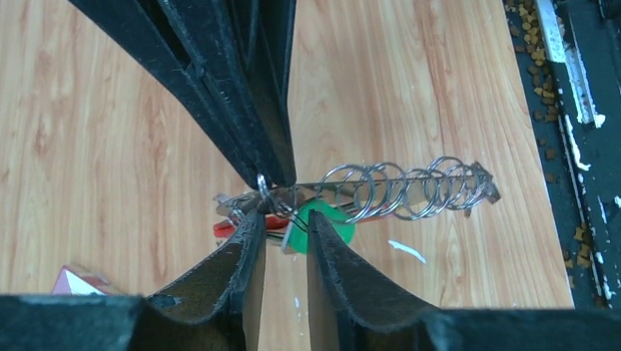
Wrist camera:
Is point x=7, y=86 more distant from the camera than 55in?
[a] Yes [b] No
b
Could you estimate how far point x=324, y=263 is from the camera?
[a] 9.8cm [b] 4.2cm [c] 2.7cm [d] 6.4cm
a
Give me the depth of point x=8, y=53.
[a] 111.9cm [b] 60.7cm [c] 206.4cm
b
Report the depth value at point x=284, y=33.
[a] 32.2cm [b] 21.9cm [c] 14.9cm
c
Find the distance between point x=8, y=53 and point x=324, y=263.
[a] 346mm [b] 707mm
b
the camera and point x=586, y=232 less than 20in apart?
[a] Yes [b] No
a
